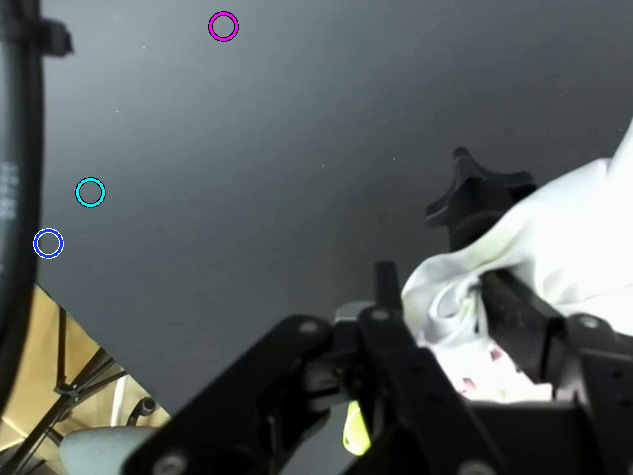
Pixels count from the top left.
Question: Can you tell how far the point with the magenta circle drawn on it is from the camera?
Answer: 36.9 cm

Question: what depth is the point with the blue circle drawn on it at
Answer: 51.2 cm

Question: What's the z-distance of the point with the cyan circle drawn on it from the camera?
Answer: 47.0 cm

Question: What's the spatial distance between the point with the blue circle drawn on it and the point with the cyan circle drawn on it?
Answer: 8.7 cm

